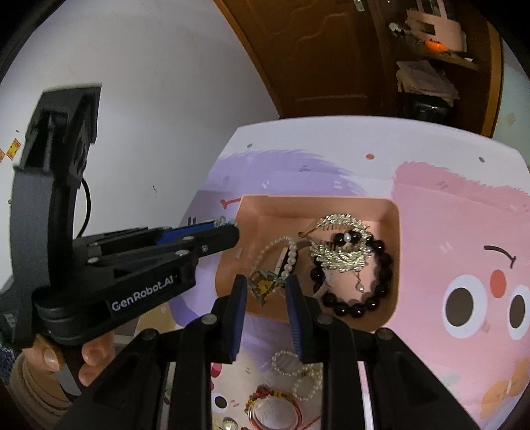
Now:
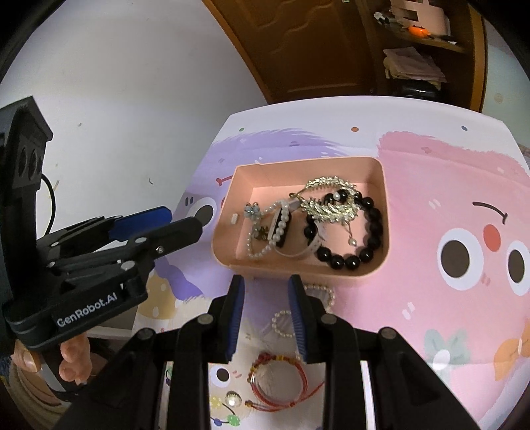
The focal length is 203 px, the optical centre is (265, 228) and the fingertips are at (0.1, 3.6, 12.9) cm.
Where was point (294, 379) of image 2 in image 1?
[289, 414]
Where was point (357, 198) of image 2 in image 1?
[369, 241]
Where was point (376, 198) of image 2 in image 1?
[388, 241]
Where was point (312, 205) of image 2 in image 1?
[322, 250]
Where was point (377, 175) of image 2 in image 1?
[391, 215]
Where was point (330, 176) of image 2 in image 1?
[342, 213]
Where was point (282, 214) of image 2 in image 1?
[289, 256]
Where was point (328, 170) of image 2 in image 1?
[341, 207]
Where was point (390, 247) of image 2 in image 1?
[398, 296]
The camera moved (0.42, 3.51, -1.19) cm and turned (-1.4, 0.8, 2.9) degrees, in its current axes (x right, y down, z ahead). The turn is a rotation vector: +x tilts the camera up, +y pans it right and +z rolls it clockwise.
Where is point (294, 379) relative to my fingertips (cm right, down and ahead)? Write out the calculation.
In image 1: (289, 414)
Lens distortion: too large to triangulate
Depth by eye ~ 15.6 cm
Right of the camera ~ 2.8 cm
Down from the camera ~ 14.9 cm
Offset = (right, down, depth) - fingertips = (2.8, 14.9, 15.6) - (0.1, 3.6, 12.9) = (2.7, 11.3, 2.7) cm
Between the fingers? no
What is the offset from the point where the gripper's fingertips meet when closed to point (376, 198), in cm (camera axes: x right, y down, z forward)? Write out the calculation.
In image 1: (388, 241)
Lens distortion: too large to triangulate
Depth by eye ~ 19.5 cm
Right of the camera ~ 12.0 cm
Down from the camera ~ -3.2 cm
Offset = (right, down, depth) - fingertips = (12.0, -3.2, 19.5) - (0.1, 3.6, 12.9) = (11.9, -6.8, 6.6) cm
Between the fingers? no
